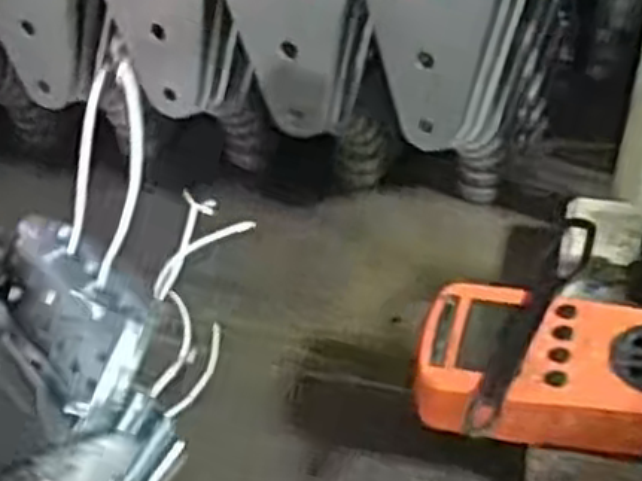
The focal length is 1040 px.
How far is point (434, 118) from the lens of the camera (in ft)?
1.80

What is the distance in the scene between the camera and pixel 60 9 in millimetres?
567

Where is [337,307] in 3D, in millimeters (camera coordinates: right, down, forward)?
(9, 38, 582)

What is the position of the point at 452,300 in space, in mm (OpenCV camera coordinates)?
(60, 28, 483)

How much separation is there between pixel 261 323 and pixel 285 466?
94mm

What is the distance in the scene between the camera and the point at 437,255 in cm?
62.2

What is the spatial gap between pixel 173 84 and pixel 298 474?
22.8 cm

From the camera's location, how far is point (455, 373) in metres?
0.45

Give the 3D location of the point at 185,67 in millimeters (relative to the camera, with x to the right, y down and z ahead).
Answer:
(-73, -91, 569)

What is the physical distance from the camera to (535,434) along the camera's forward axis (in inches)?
17.46

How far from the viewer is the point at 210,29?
22.25 inches

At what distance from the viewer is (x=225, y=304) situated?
56.2 cm

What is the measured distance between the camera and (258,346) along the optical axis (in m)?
0.55

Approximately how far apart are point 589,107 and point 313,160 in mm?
193

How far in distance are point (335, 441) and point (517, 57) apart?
237 millimetres

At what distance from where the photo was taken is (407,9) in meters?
0.52
